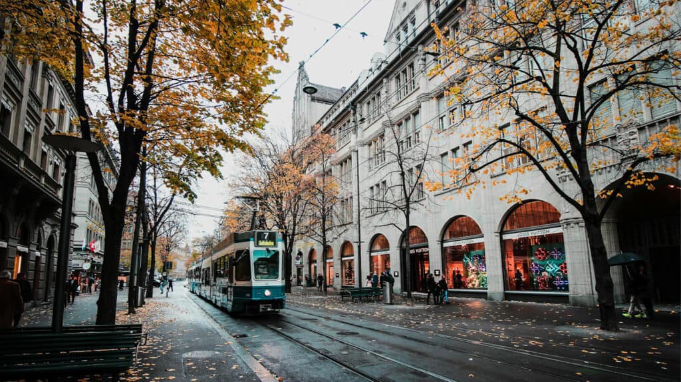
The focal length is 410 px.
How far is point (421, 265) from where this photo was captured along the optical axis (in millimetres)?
28422

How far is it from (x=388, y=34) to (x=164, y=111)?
27.2m

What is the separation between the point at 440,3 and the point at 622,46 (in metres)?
17.2

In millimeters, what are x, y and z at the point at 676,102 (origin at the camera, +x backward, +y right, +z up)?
(-14281, 11805, 3118)

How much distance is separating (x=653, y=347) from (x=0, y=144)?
2121 cm

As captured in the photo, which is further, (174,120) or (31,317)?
(31,317)

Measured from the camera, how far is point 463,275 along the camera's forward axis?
79.5 feet

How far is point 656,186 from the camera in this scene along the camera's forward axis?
1603 centimetres

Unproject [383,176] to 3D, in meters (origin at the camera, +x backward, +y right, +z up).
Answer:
(-32.38, 3.41, 1.19)

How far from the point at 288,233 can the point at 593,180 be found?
23053mm

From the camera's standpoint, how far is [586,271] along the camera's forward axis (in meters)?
16.8

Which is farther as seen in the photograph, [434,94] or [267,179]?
[267,179]

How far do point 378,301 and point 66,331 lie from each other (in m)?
18.3

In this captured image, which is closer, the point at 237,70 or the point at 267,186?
the point at 237,70

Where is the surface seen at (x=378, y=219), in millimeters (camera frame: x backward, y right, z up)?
(-32875, 3091, -2339)

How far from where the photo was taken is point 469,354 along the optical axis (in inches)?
324

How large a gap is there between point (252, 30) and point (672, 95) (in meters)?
10.9

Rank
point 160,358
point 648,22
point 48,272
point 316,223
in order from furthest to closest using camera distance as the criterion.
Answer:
point 316,223
point 48,272
point 648,22
point 160,358

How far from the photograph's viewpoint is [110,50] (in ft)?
27.4

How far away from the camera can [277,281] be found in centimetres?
1595

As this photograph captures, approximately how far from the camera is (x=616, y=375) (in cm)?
656

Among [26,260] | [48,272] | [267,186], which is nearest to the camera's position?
[26,260]

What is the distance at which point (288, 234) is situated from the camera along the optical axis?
3266 cm
